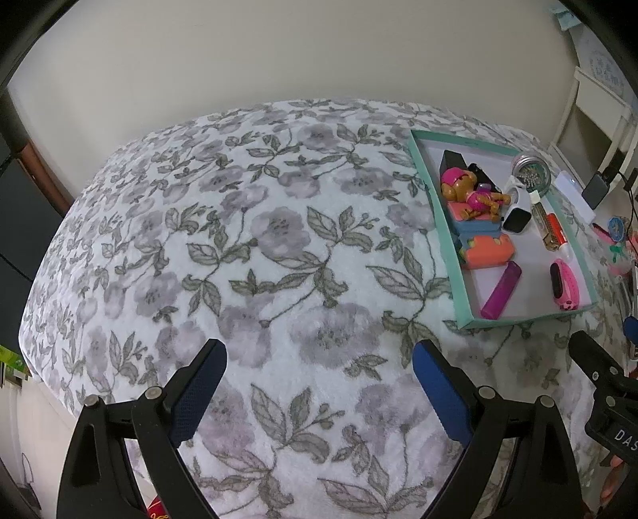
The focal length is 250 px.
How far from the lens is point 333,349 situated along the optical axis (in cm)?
20.0

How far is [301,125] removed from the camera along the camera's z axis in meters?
0.387

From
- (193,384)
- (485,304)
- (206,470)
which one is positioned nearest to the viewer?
(193,384)

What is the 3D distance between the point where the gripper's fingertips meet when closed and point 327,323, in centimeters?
8.2

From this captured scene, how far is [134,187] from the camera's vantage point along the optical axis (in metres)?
0.371

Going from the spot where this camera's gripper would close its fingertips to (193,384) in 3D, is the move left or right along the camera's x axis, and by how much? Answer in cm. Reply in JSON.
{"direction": "left", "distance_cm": 4.7}

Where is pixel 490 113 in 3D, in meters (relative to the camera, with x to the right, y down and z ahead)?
(0.411, -0.383, 0.379)

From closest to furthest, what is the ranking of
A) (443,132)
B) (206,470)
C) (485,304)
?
(206,470), (485,304), (443,132)

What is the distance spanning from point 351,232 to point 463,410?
216 mm

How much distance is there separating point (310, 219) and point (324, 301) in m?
0.099

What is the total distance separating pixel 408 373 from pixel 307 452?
0.105 metres

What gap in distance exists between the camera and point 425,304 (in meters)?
0.211

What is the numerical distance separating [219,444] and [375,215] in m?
0.280

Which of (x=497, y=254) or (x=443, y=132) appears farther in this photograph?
(x=443, y=132)

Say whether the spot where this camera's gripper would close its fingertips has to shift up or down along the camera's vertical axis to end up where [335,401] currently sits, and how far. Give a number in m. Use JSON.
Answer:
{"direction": "down", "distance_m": 0.067}

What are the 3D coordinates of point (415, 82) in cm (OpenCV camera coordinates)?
(21.1, -41.7, 37.9)

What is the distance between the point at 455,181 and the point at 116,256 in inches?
18.35

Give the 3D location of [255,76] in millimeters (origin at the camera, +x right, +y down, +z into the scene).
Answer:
(-145, -455, 416)

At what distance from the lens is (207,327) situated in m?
0.218

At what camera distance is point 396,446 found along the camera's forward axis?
0.154 meters

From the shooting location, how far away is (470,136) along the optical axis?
1.124ft

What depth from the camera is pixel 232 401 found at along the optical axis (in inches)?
7.20

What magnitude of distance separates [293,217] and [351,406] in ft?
0.671

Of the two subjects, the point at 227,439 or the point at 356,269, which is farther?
the point at 356,269

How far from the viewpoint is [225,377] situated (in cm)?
19.4

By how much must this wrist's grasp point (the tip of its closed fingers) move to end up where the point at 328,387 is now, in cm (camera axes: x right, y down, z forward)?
(0.9, 5.7, 5.4)

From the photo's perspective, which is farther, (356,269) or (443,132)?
(443,132)
